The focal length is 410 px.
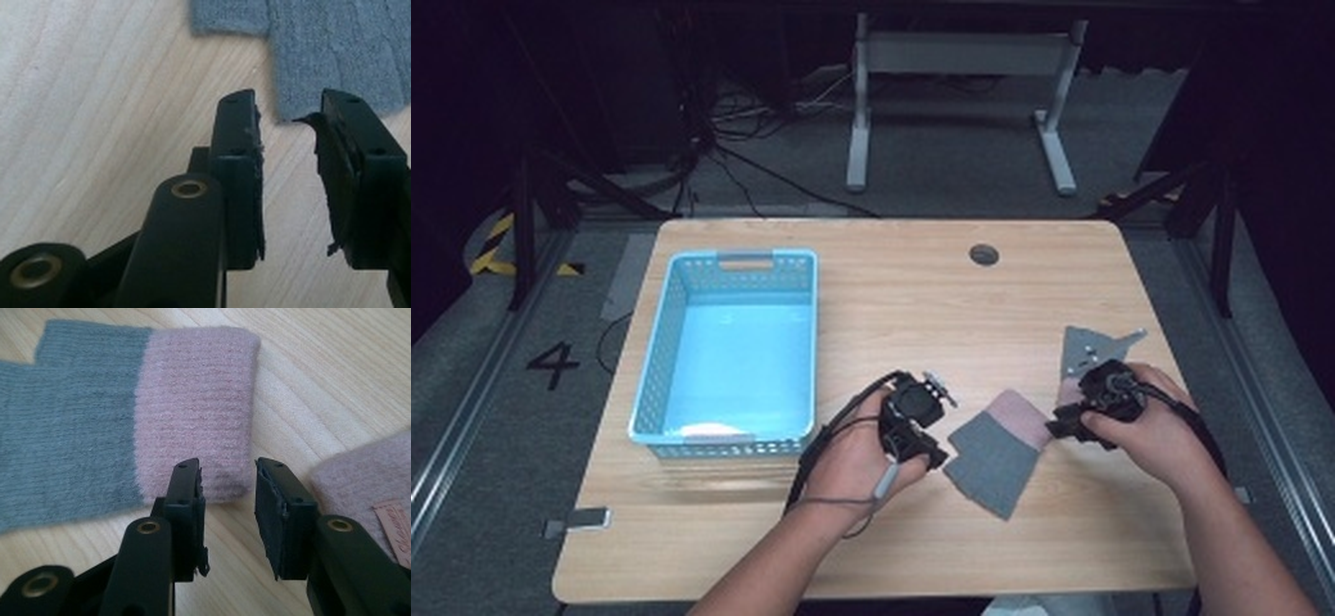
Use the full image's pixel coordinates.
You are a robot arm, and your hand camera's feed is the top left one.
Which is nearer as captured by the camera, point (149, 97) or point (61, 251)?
point (61, 251)

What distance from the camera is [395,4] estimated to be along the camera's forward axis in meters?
0.147

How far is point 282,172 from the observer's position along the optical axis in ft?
0.473

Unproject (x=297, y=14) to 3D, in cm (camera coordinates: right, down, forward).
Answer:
(3.3, -5.0, 14.3)

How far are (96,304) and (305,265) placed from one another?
9.2 cm

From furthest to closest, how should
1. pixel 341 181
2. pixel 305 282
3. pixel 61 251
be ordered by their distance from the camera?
pixel 305 282
pixel 341 181
pixel 61 251

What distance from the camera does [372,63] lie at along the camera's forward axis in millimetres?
144

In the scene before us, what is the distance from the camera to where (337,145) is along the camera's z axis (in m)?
0.091

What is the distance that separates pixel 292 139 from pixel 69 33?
0.276 ft

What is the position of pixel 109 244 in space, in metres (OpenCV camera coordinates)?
(-0.030, 0.029, 0.139)

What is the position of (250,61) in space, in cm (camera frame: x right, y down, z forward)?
(1.6, -3.3, 14.7)

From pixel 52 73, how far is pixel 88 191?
41mm

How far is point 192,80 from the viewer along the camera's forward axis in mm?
145

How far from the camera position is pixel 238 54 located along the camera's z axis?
0.147 meters

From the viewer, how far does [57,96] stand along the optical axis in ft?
0.466

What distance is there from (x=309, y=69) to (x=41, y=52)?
0.091m

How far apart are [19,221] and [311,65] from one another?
10.8 centimetres

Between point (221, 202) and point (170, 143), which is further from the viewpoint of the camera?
point (170, 143)

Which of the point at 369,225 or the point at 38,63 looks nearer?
the point at 369,225

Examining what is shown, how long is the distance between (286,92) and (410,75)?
4.8 centimetres

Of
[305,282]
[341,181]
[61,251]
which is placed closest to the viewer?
[61,251]

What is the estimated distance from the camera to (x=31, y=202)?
0.139 metres

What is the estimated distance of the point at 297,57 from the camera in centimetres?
14.3
